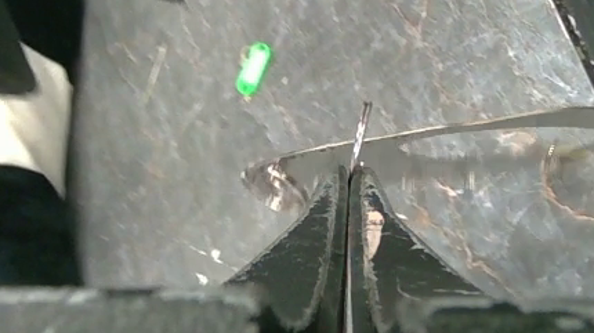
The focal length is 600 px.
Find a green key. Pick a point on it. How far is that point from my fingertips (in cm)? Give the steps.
Where the fingertips would meet: pixel (349, 181), depth ≈ 14.9 cm
Green key: pixel (253, 69), depth ≈ 53.7 cm
Forward = object depth - fingertip depth = 53.7 - 14.9 = 38.8 cm
Right of the fingertips ≈ -9.1 cm
Down from the fingertips ≈ -5.2 cm
Distance = sqrt(forward^2 + right^2 + down^2) = sqrt(38.8^2 + (-9.1)^2 + (-5.2)^2) = 40.2 cm
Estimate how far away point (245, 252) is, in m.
0.495
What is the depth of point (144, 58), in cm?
64.4
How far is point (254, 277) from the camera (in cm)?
8.3
